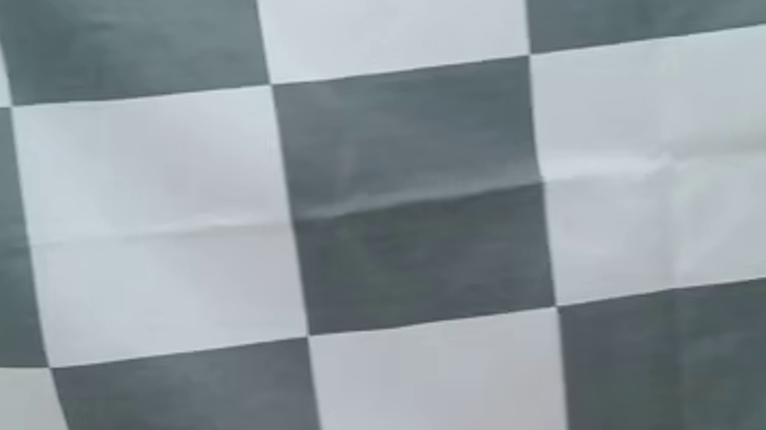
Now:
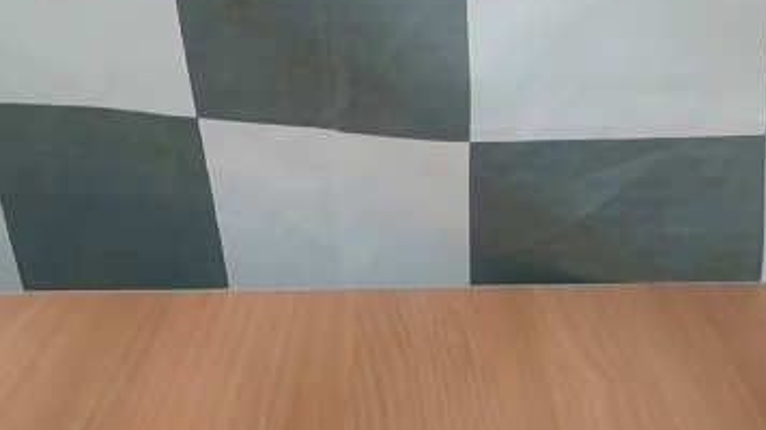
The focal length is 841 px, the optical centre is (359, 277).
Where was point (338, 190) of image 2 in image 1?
out of view
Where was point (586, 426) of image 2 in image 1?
out of view
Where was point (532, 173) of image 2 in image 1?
out of view
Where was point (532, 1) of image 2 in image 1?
out of view
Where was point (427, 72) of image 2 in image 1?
out of view
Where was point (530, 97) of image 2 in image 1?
out of view
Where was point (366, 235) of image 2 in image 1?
out of view
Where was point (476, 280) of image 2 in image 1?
out of view
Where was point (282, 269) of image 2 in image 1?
out of view
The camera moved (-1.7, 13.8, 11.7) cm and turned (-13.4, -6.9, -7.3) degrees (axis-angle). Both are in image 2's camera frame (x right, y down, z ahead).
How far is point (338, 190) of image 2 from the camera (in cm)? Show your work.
Match in image 1: out of view, so can't triangulate
Estimated depth: about 46.6 cm
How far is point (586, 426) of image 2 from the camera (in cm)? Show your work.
Match in image 1: out of view, so can't triangulate
Estimated depth: about 34.9 cm
